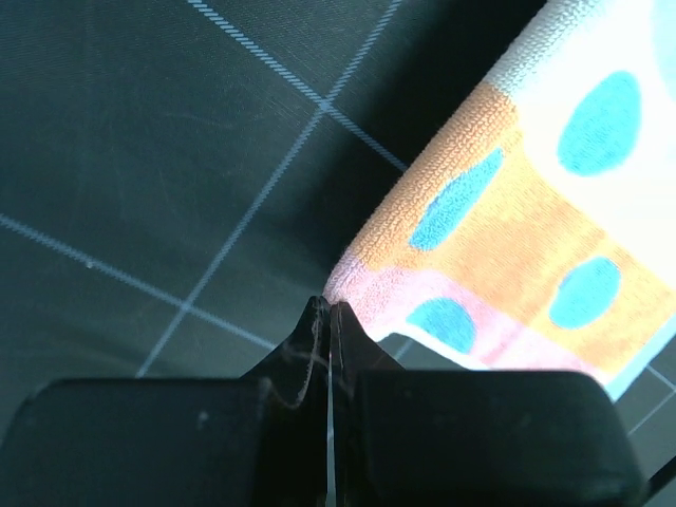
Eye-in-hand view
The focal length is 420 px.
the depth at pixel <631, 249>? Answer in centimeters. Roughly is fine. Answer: 21 centimeters.
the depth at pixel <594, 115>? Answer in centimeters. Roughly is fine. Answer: 17 centimeters.
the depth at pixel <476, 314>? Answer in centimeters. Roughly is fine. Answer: 20 centimeters.
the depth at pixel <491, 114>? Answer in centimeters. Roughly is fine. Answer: 13 centimeters.
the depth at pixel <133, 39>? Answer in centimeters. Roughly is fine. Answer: 14 centimeters.
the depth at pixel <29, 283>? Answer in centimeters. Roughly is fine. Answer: 16 centimeters.
